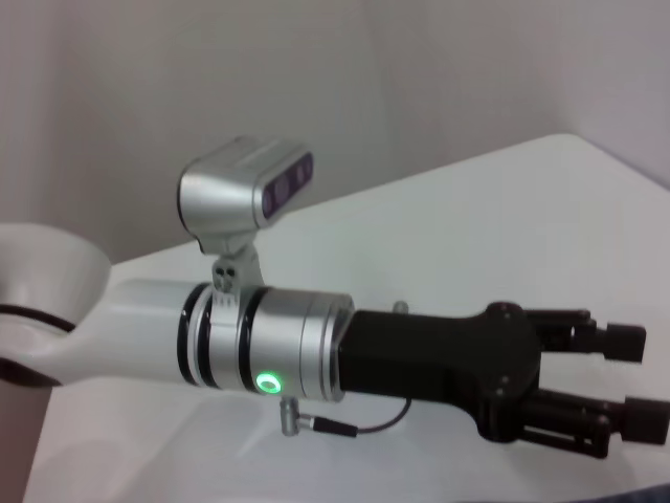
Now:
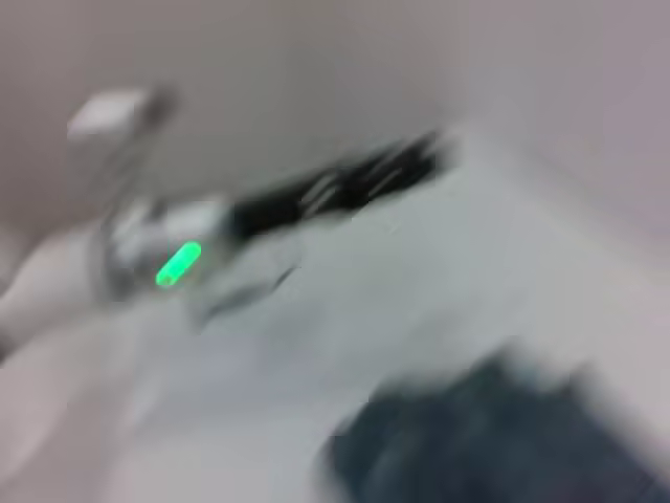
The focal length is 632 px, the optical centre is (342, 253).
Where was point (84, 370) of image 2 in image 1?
[106, 429]
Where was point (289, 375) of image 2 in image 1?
[333, 462]
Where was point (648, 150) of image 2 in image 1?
out of view
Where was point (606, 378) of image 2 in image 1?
out of view
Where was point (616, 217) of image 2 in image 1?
out of view
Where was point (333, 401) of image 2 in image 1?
out of view
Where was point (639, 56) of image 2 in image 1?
out of view
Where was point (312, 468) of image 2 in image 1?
out of view
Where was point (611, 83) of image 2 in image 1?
out of view
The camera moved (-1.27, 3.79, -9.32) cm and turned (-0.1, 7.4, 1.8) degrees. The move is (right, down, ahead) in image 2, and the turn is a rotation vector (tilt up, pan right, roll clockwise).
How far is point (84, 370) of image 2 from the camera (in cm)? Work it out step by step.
Match in image 1: (106, 429)
Lens distortion: small
Corrected for the turn = (106, 429) rotated by (0.1, -7.4, -1.8) degrees = (14, 447)
Parallax in y = 447 − 370 = 77 px
Pixels from centre = 447 − 253 = 194 px
Depth = (focal length × move down − pixels from centre × move ahead) ÷ parallax = (632 × 3.79 − 194 × (-9.32)) ÷ 77 = (2395.28 − (-1808.08)) ÷ 77 = 4203.36 ÷ 77 = 54.6 cm
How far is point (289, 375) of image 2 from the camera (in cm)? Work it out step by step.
Match in image 1: (333, 462)
Lens distortion: small
Corrected for the turn = (333, 462) rotated by (0.1, -7.4, -1.8) degrees = (257, 464)
Parallax in y = 464 − 375 = 89 px
Pixels from centre = 464 − 253 = 211 px
Depth = (focal length × move down − pixels from centre × move ahead) ÷ parallax = (632 × 3.79 − 211 × (-9.32)) ÷ 89 = (2395.28 − (-1966.52)) ÷ 89 = 4361.8 ÷ 89 = 49.0 cm
